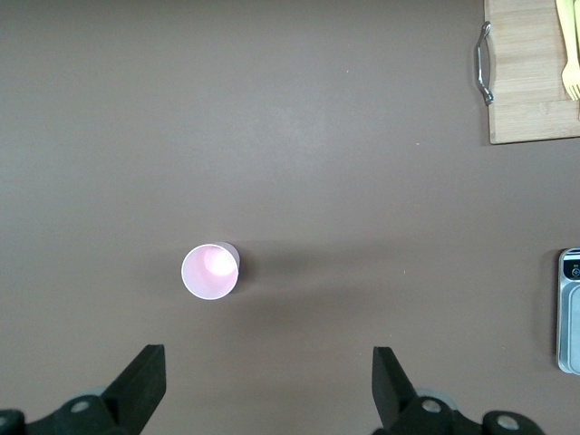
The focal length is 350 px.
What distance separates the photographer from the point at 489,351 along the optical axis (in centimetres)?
57.1

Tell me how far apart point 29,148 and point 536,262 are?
812 millimetres

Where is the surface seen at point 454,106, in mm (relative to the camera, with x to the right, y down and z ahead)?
(246, -175, 531)

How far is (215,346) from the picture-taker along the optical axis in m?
0.56

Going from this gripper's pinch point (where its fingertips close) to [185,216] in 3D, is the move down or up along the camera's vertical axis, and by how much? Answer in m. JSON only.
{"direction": "up", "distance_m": 0.071}

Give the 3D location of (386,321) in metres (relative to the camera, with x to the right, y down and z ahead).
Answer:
(0.151, 0.161, 0.564)

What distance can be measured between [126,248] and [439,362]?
1.755 ft

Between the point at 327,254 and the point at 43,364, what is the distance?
0.49m

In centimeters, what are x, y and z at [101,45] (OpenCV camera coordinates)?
(-28.3, -26.1, 51.6)

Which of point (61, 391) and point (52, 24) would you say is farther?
point (61, 391)

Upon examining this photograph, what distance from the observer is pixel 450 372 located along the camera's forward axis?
1.884ft

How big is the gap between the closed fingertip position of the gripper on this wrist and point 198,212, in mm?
410

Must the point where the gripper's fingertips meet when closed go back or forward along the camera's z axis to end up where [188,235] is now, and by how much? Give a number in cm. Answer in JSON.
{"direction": "forward", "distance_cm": 38.2}

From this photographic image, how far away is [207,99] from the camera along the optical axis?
1.725 feet

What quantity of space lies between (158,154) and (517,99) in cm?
55.0

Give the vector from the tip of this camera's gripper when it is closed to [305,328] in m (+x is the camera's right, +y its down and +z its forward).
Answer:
(0.031, 0.110, 0.400)

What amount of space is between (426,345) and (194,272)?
387 mm

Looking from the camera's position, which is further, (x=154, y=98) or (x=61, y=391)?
(x=61, y=391)

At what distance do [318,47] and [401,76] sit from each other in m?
0.13

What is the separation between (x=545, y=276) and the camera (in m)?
0.56

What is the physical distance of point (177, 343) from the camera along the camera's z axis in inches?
22.19

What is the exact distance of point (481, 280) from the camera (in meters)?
0.56

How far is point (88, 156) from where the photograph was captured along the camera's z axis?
20.94 inches

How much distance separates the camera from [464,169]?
54.1 cm
